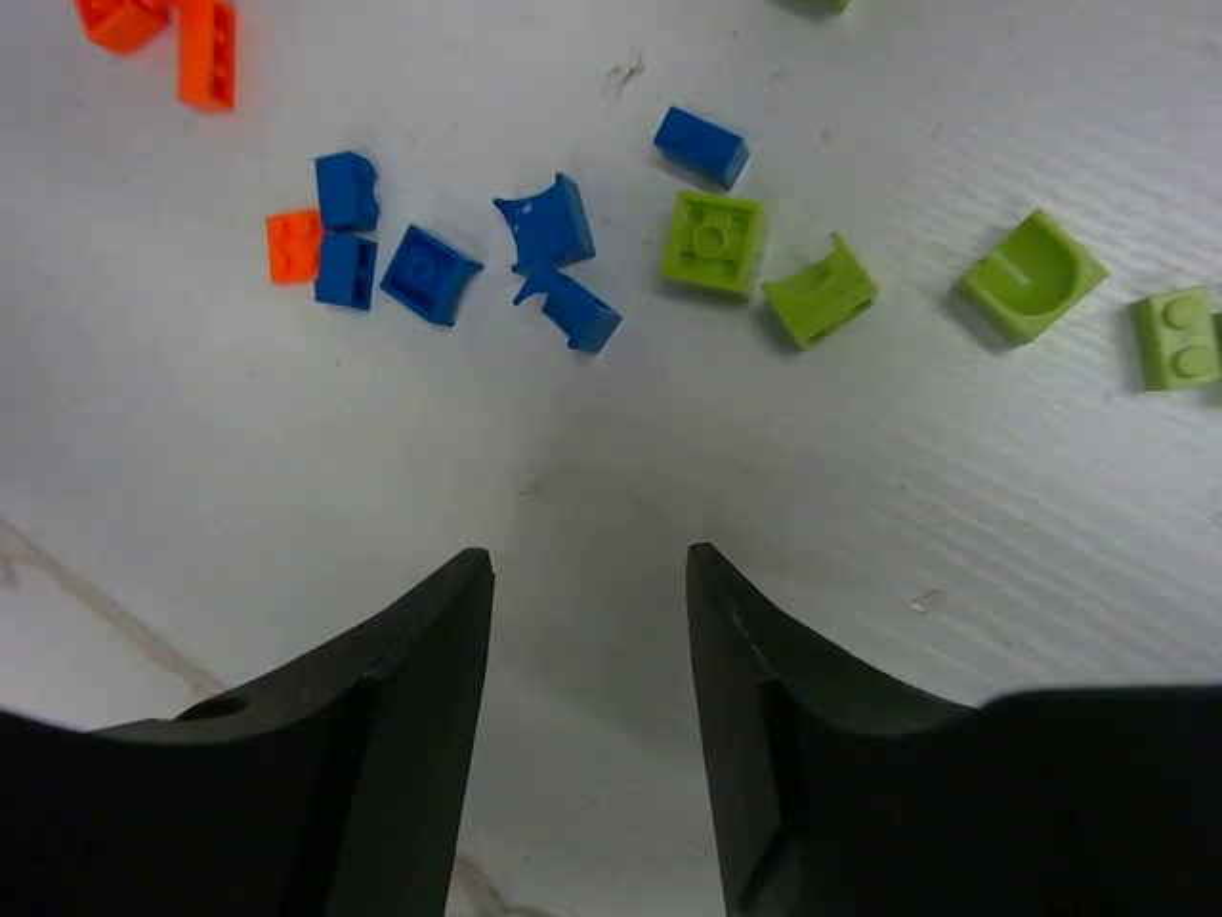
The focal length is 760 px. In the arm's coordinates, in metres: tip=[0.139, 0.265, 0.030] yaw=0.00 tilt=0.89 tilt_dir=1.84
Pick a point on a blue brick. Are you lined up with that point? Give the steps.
Blue brick: at (350, 209)
Spot straight below the gripper: (610, 551)
Gap right in the picture ~ -0.056 m
Gap up in the picture ~ 0.076 m
Picture right, in the arm's axes = (cos(yaw), sin(yaw)) = (cos(0.00), sin(0.00)) = (1.000, 0.000)
Picture up, in the arm's axes = (-sin(yaw), cos(yaw)) = (0.000, 1.000)
Move = gap right * picture right + gap up * picture up = -0.056 * (1.000, 0.000) + 0.076 * (0.000, 1.000) = (-0.056, 0.076) m
Goal = tip + move = (0.139, 0.265) + (-0.056, 0.076) = (0.083, 0.341) m
Distance to move = sqrt((-0.056)**2 + 0.076**2) = 0.094 m
Lined up (within 0.02 m)? 0.094 >= 0.02, so no
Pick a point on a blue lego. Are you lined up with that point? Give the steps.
Blue lego: at (690, 142)
Spot straight below the gripper: (610, 551)
Gap right in the picture ~ 0.021 m
Gap up in the picture ~ 0.080 m
Picture right, in the arm's axes = (cos(yaw), sin(yaw)) = (cos(0.00), sin(0.00)) = (1.000, 0.000)
Picture up, in the arm's axes = (-sin(yaw), cos(yaw)) = (0.000, 1.000)
Move = gap right * picture right + gap up * picture up = 0.021 * (1.000, 0.000) + 0.080 * (0.000, 1.000) = (0.021, 0.080) m
Goal = tip + move = (0.139, 0.265) + (0.021, 0.080) = (0.160, 0.345) m
Distance to move = sqrt(0.021**2 + 0.080**2) = 0.083 m
Lined up (within 0.02 m)? 0.083 >= 0.02, so no
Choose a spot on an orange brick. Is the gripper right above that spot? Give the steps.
Orange brick: at (294, 234)
Spot straight below the gripper: (610, 551)
Gap right in the picture ~ -0.075 m
Gap up in the picture ~ 0.073 m
Picture right, in the arm's axes = (cos(yaw), sin(yaw)) = (cos(0.00), sin(0.00)) = (1.000, 0.000)
Picture up, in the arm's axes = (-sin(yaw), cos(yaw)) = (0.000, 1.000)
Move = gap right * picture right + gap up * picture up = -0.075 * (1.000, 0.000) + 0.073 * (0.000, 1.000) = (-0.075, 0.073) m
Goal = tip + move = (0.139, 0.265) + (-0.075, 0.073) = (0.064, 0.338) m
Distance to move = sqrt((-0.075)**2 + 0.073**2) = 0.105 m
Lined up (within 0.02 m)? 0.105 >= 0.02, so no
